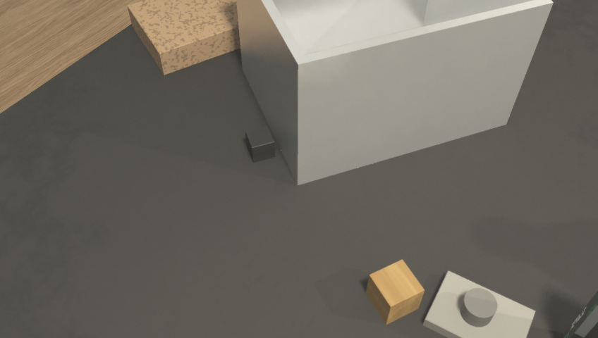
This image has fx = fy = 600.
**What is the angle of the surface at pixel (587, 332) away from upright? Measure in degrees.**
0 deg

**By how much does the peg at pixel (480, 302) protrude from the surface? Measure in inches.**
0.6 inches

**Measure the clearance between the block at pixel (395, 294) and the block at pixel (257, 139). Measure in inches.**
6.2 inches

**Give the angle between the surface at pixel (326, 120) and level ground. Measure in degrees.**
90 deg

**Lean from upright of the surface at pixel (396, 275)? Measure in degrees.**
90 deg

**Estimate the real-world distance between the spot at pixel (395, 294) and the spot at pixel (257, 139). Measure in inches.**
7.5 inches

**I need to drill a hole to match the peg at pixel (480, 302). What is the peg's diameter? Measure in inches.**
0.9 inches

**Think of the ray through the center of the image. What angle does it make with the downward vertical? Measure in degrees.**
40 deg

